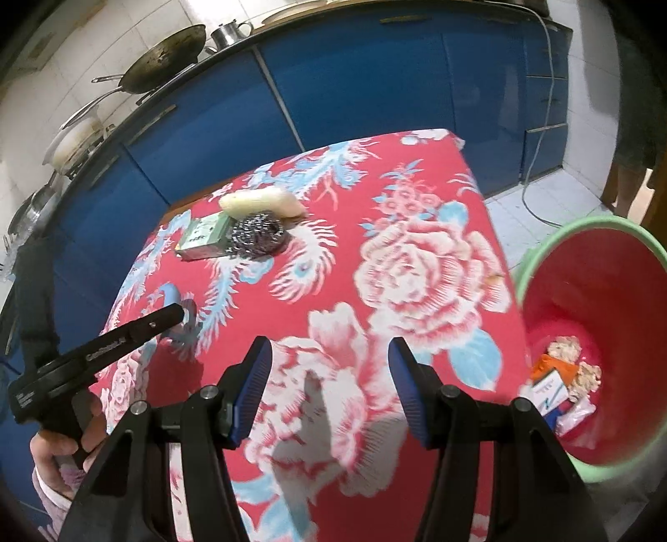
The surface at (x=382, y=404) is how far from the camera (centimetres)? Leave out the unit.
13.8
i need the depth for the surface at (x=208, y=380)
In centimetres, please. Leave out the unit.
18.8
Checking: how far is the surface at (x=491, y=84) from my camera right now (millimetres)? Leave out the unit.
512
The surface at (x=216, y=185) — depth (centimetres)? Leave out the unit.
43.5
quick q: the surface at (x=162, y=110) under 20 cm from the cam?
No.
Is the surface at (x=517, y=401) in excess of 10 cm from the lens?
No.
